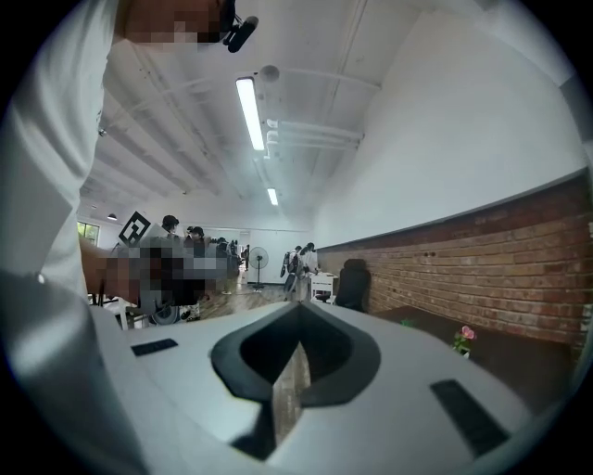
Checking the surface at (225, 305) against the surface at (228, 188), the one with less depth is the surface at (225, 305).
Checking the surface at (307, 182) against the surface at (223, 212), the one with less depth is the surface at (307, 182).
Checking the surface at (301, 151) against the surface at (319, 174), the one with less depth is the surface at (301, 151).
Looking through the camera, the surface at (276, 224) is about 16.2 feet away.
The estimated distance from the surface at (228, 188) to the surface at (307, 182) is 9.0 feet.
